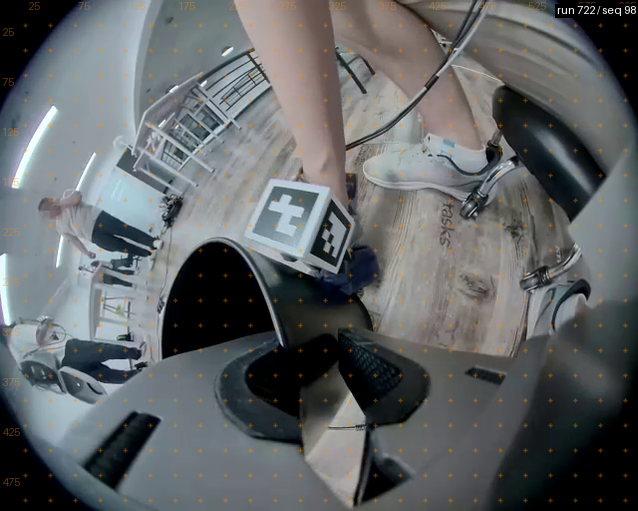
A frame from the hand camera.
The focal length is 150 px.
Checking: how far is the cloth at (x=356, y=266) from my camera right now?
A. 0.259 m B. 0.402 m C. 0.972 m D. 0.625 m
A
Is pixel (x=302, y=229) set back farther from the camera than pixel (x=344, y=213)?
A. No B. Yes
A
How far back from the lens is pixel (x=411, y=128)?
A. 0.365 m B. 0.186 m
A
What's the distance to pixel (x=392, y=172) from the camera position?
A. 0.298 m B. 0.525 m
A
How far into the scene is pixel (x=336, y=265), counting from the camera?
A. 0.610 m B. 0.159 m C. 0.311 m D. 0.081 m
B
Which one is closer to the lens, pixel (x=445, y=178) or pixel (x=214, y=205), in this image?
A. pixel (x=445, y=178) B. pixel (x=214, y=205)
A
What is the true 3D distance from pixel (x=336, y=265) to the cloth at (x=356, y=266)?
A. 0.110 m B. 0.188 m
A
